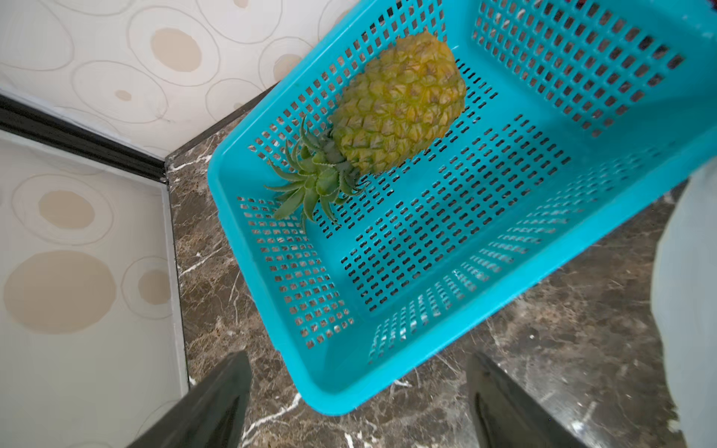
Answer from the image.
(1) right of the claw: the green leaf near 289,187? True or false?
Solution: false
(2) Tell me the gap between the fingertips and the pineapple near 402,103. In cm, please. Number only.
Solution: 19.7
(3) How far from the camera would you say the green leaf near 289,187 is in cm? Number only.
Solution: 26.8
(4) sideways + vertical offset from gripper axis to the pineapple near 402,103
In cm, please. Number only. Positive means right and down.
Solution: 4.1, -7.7
